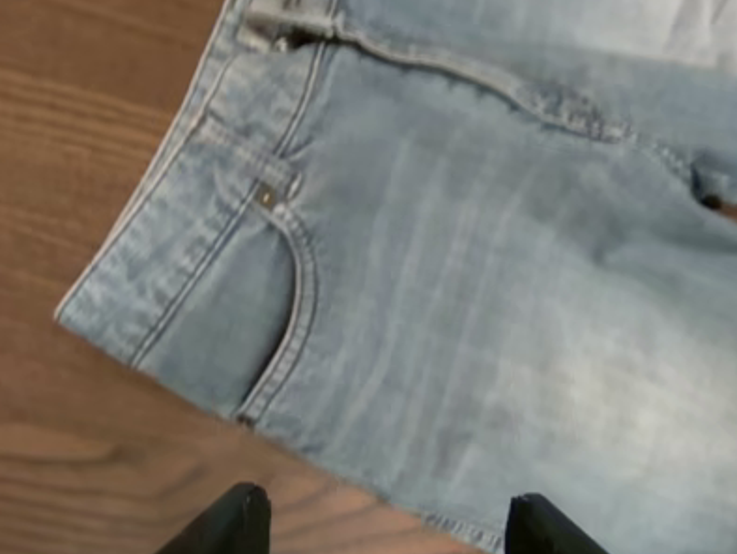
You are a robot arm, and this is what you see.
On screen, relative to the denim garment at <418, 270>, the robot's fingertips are lower.
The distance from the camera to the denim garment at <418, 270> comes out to 32 cm.
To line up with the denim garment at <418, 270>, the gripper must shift right.
